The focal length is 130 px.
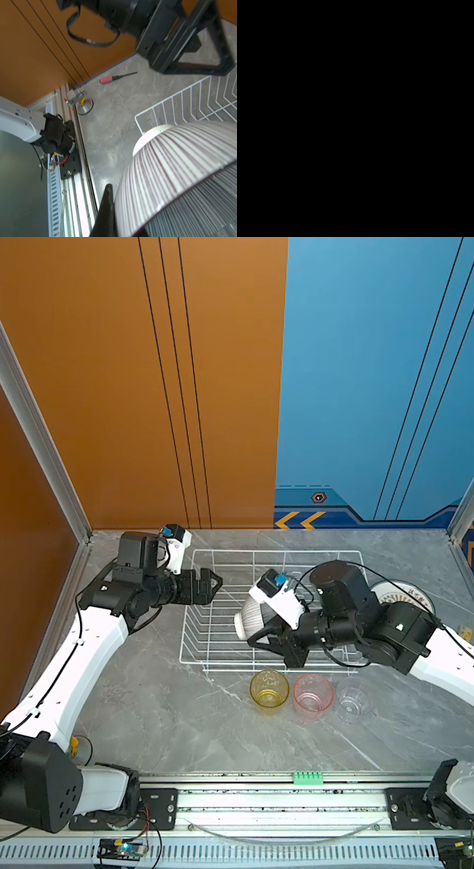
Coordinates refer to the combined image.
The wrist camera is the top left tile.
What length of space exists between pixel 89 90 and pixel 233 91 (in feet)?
1.69

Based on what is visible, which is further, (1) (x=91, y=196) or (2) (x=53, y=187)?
(2) (x=53, y=187)

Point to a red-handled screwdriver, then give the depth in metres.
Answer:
(114, 77), 0.553 metres

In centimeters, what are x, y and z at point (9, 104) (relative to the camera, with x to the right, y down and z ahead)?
(-24.1, -2.9, 30.1)

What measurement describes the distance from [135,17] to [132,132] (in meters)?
0.32

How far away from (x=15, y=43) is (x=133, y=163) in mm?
598

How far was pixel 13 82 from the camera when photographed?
1.877ft

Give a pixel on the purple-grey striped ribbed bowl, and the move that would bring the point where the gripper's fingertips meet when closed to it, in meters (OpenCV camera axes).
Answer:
(192, 164), offset (0.030, -0.030, -0.040)

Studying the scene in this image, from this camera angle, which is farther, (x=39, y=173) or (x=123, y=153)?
(x=39, y=173)

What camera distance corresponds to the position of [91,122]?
50.2 cm

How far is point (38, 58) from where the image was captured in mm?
527

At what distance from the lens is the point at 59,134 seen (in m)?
0.39

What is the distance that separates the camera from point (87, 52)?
1.866 feet

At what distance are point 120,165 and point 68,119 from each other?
28.5cm

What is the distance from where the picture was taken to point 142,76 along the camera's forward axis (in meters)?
0.52

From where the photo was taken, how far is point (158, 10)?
117mm

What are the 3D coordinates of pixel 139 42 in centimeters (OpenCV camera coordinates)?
(2.2, -7.7, 14.1)

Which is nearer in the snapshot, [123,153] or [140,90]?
[123,153]

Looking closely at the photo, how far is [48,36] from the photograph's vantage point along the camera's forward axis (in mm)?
480
